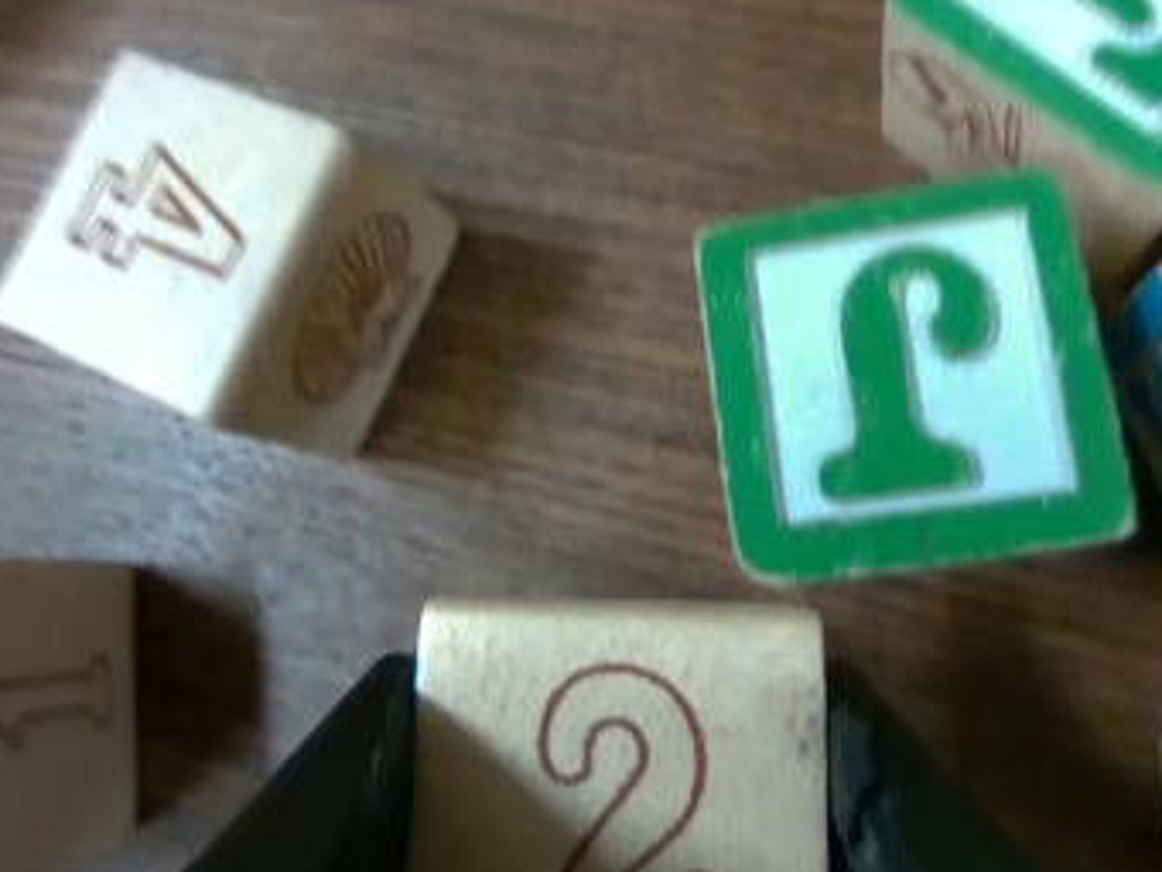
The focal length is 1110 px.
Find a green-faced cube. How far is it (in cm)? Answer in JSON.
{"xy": [917, 422], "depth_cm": 8.6}
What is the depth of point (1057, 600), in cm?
11.0
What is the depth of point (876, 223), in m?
0.091
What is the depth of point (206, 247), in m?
0.104
